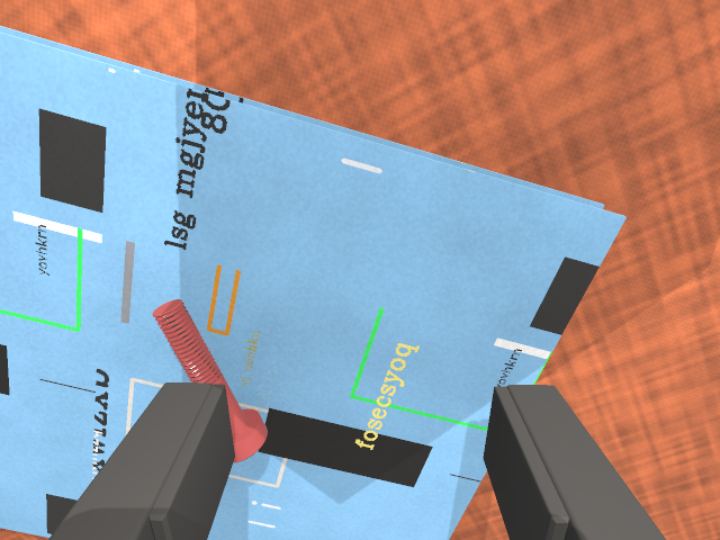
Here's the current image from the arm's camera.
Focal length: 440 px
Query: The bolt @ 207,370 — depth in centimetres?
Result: 9 centimeters
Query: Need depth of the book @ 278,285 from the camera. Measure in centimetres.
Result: 9 centimeters
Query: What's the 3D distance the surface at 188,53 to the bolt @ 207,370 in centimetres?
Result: 6 centimeters
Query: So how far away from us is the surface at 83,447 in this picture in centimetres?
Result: 11 centimeters
